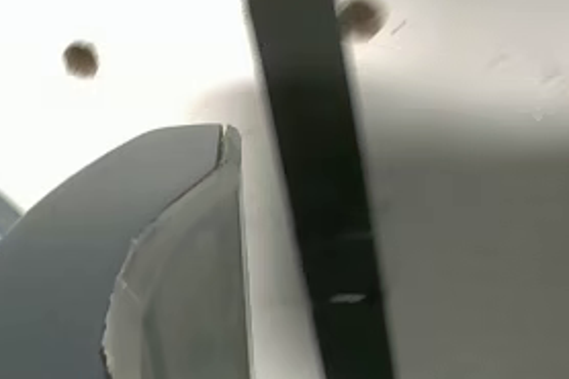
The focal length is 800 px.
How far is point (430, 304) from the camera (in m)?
0.199
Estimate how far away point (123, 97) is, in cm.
18.6
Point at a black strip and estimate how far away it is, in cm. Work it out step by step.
Position in the image: (322, 236)
Endpoints: (293, 222), (370, 210)
Size in the image = sqrt((370 - 293)^2 + (222 - 210)^2) = 78 px
True size: about 1.9 cm
Depth = focal length * true size / size in the image = 800 * 1.9 / 78 = 19.5 cm
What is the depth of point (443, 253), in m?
0.190
